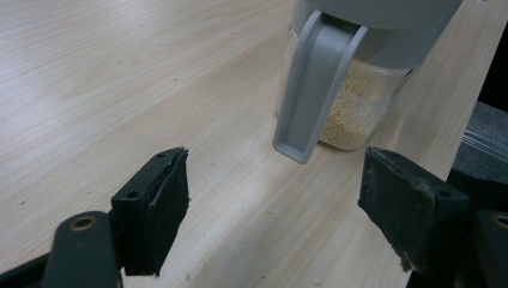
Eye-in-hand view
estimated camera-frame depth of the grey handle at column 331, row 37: 104 mm
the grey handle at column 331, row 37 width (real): 22 mm
